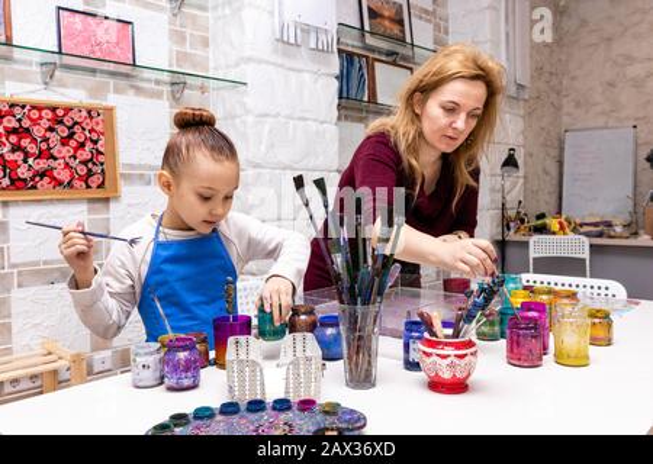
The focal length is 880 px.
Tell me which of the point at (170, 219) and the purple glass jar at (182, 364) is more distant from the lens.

point at (170, 219)

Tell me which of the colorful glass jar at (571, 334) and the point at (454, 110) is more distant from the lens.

point at (454, 110)

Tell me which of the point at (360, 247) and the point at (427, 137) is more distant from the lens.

point at (427, 137)

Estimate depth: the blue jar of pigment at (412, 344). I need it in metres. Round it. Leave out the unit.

1.4

